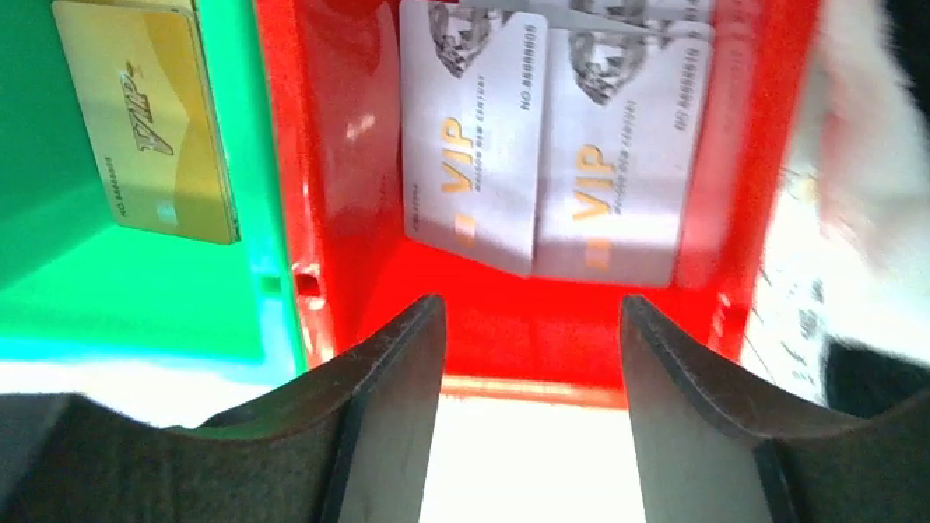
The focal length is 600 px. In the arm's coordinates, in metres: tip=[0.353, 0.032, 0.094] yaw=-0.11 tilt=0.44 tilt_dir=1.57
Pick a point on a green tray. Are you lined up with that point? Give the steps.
Green tray: pixel (17, 256)
Going straight down, the gripper lands at: (545, 203)
Error right in the image ≈ -0.173 m
Error up in the image ≈ -0.014 m
Image right, in the arm's axes = (cos(yaw), sin(yaw)) = (cos(-0.11), sin(-0.11)) = (0.994, -0.110)
Image up, in the arm's axes = (-sin(yaw), cos(yaw)) = (0.110, 0.994)
Move = error right * image right + error up * image up = -0.173 * (0.994, -0.110) + (-0.014) * (0.110, 0.994) = (-0.174, 0.005) m
New position = tip + move = (0.353, 0.032) + (-0.174, 0.005) = (0.179, 0.037) m
Length of the move = sqrt((-0.174)^2 + 0.005^2) = 0.174 m
Lined up (within 0.02 m)? 0.174 >= 0.02, so no
